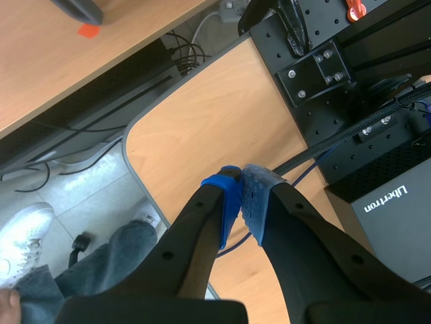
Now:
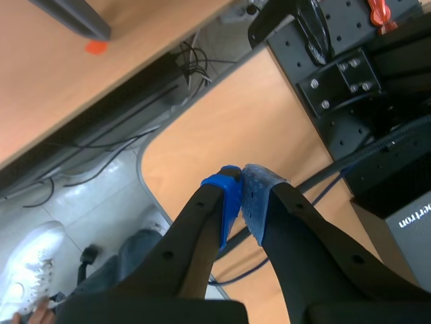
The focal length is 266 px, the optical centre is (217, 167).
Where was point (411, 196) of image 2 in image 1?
[377, 183]
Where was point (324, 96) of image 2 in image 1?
[301, 86]
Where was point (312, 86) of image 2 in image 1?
[290, 75]
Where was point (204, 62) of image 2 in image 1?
[201, 57]
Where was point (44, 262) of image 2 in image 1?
[31, 241]
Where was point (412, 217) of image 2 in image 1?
[377, 203]
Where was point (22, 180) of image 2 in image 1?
[16, 160]
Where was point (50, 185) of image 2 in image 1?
[46, 171]
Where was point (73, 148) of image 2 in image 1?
[67, 131]
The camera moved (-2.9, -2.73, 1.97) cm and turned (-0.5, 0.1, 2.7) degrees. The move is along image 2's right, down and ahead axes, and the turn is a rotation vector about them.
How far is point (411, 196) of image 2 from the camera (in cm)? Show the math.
In image 1: (377, 183)
Lens distortion: small
Without the rotation = (377, 183) rotated by (0.5, -0.1, -2.7) degrees = (377, 173)
Parallax in x = 377 - 411 = -34 px
Pixels from centre = 377 - 217 = 160 px
Depth = (focal length · move right - pixels from centre · move ahead) / parallax = (266 · (-2.9) - 160 · 1.97) / (-34) = (-771.4 - 315.2) / (-34) = -1086.6 / (-34) = 32.0 cm
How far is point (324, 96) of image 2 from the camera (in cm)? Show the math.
In image 1: (301, 86)
Lens distortion: small
Without the rotation = (301, 86) rotated by (0.5, -0.1, -2.7) degrees = (297, 80)
Parallax in x = 297 - 324 = -27 px
Pixels from centre = 297 - 217 = 80 px
Depth = (focal length · move right - pixels from centre · move ahead) / parallax = (266 · (-2.9) - 80 · 1.97) / (-27) = (-771.4 - 157.6) / (-27) = -929 / (-27) = 34.4 cm
